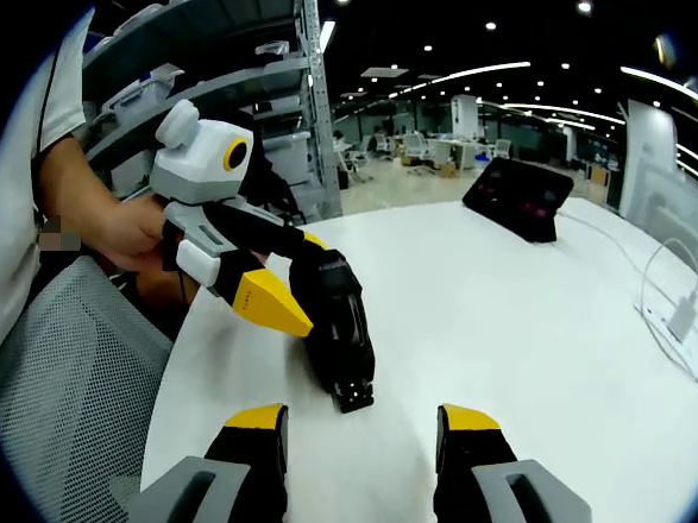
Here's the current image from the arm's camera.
Need depth of point (519, 309) from the camera.
21.7 cm.
Find the depth of the tape measure at (341, 319).
15.5 cm.
I need to know: is point (403, 399) over 30 cm from the camera? Yes or no?
No.
Along the viewing direction, how far away is point (218, 372)?
19.9 cm.
Under 24 cm from the camera, point (412, 364)? Yes or no?
Yes.
So how far away from us is point (159, 195) in this picture?
15.2 cm.
Farther one, point (376, 181) or point (534, 340)?
Point (376, 181).
Compute the norm of the vector from point (218, 372) to point (159, 195).
16.6 cm.
